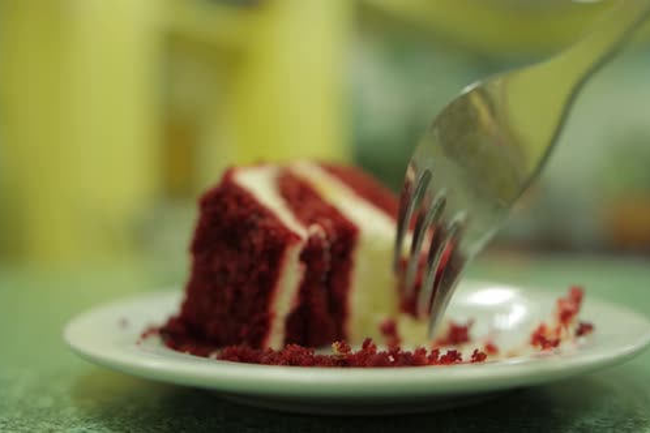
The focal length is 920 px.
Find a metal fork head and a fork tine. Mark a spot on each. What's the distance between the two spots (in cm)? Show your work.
Metal fork head: pixel (447, 211), depth ≈ 29.1 cm
Fork tine: pixel (447, 271), depth ≈ 29.7 cm
Offset across the image ≈ 1.9 cm
Depth offset = 29.7 - 29.1 = 0.6 cm
Distance = √(offset across the image² + depth offset²) = √(1.9² + 0.6²) = 2.0 cm
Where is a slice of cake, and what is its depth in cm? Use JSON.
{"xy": [290, 258], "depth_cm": 32.8}
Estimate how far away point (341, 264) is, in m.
0.36
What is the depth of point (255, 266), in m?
0.33
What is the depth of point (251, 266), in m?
0.33
